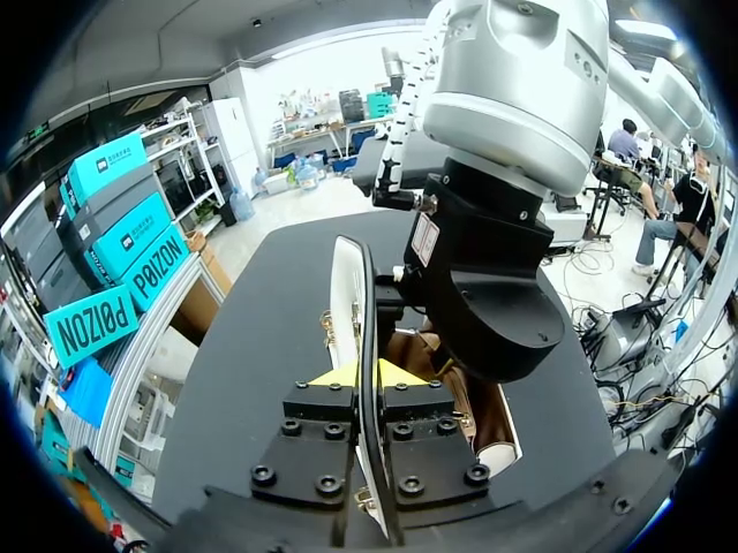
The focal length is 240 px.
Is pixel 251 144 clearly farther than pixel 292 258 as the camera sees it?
Yes

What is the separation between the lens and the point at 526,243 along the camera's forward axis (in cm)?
11.5

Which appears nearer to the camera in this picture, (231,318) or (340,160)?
(231,318)

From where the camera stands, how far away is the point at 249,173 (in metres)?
4.053

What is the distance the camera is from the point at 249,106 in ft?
12.097

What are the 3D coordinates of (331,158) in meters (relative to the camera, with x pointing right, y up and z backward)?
(-0.740, 2.336, -4.473)

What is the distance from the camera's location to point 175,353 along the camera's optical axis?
3.047 feet

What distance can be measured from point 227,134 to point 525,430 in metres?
4.869

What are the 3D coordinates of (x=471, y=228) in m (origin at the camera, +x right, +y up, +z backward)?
(0.049, 0.022, -0.108)

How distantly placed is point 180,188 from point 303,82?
330.6cm

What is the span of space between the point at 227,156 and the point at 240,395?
14.446 feet

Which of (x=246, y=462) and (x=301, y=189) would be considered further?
(x=301, y=189)

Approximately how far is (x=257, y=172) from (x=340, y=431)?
5.147 meters

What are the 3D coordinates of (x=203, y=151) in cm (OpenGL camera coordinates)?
(-264.1, 197.7, -288.1)

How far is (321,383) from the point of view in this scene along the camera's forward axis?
93mm

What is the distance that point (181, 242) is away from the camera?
2.563 feet

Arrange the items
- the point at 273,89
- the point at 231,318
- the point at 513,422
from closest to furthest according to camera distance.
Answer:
the point at 513,422, the point at 231,318, the point at 273,89

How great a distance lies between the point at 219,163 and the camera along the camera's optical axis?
3358 millimetres

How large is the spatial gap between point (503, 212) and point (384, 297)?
0.289ft

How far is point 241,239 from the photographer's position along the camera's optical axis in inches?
116.52

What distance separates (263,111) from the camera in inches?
160.08

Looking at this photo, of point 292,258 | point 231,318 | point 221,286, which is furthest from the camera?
point 221,286

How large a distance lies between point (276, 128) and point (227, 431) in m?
5.691
